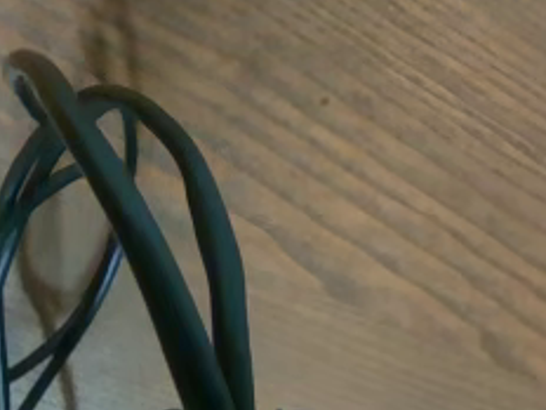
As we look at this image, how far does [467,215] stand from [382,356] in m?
0.07

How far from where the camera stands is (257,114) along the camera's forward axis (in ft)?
0.98

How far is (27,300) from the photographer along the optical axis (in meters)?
0.28

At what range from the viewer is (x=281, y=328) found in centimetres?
31.2

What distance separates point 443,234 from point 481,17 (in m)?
0.09

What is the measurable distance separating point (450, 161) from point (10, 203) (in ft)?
0.59

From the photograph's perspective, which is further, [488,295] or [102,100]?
[488,295]

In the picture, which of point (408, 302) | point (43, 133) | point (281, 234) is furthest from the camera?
point (408, 302)

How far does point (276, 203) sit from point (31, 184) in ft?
0.31

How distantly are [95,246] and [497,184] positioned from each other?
0.573 ft

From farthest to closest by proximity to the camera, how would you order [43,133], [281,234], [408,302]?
1. [408,302]
2. [281,234]
3. [43,133]

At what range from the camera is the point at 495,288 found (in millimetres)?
344

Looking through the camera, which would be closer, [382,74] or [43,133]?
[43,133]

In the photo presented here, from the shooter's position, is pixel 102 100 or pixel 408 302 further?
pixel 408 302

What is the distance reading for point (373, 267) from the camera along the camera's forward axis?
0.32 m

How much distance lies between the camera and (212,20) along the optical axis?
0.29 m

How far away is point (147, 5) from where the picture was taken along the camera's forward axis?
28.0 cm

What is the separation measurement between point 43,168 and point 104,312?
5.9cm

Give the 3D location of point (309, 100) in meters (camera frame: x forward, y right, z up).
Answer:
(0.305, 0.014, 0.042)

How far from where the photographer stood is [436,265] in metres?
0.33

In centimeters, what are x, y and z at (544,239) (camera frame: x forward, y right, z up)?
(35.0, 12.2, -1.5)

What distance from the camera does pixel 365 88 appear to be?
0.31 m

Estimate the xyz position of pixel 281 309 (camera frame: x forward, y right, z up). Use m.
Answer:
(0.311, 0.003, -0.042)
